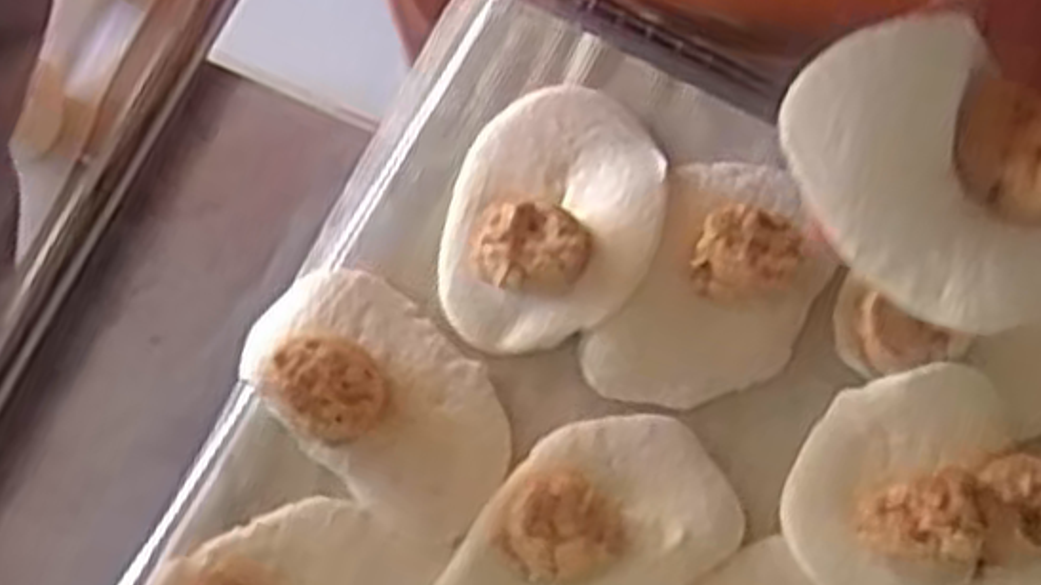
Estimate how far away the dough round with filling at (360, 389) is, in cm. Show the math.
Edges: (274, 302), (491, 496)
True size ≈ 10.9 cm
Apparent size = √((491 - 274)² + (496 - 302)²) = 291 px
Focal length ≈ 1310 px
Depth = focal length × true size / apparent size = 1310 × 10.9 / 291 = 49.1 cm
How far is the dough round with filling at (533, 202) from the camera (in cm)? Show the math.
Edges: (552, 85), (552, 347)
True size ≈ 10.3 cm
Apparent size = 347 - 85 = 262 px
Depth = focal length × true size / apparent size = 1310 × 10.3 / 262 = 51.5 cm
